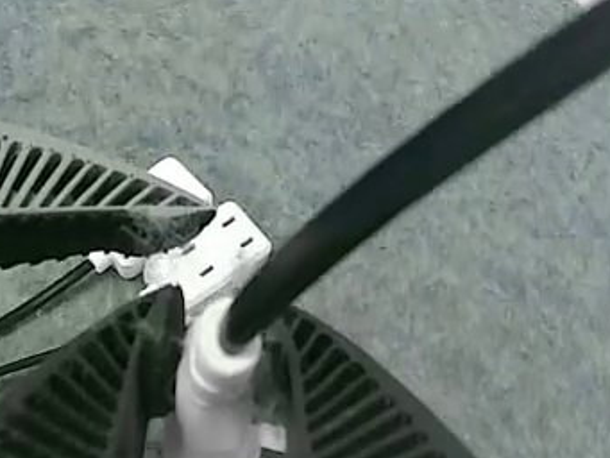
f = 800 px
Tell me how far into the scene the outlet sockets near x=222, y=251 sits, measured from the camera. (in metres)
approximately 0.331 metres
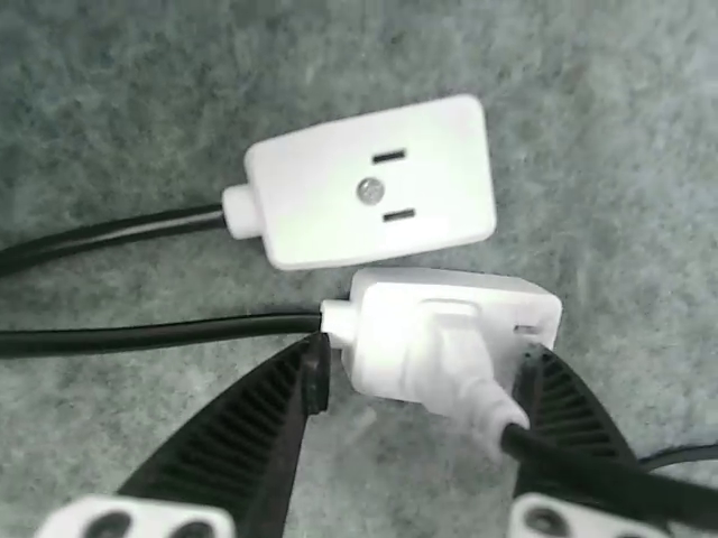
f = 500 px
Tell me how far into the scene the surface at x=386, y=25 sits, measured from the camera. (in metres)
approximately 0.108 metres
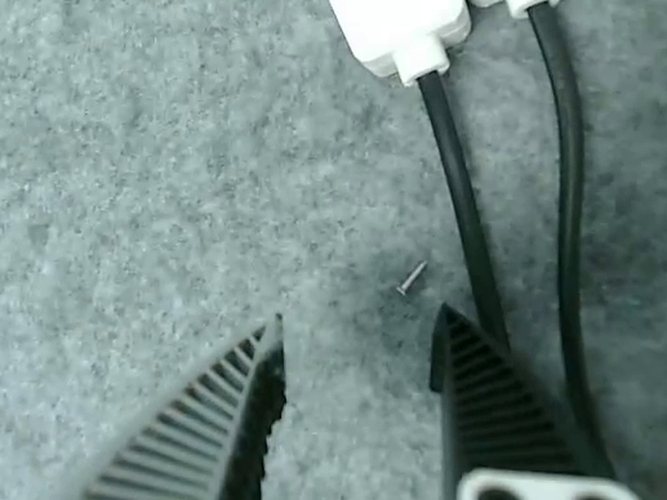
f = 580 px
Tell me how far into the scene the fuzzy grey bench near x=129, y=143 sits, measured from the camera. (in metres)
approximately 0.173 metres
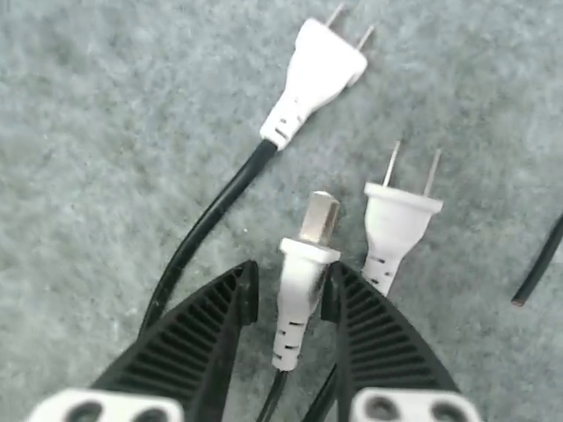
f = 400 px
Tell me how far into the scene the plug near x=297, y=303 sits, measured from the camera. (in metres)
approximately 0.127 metres
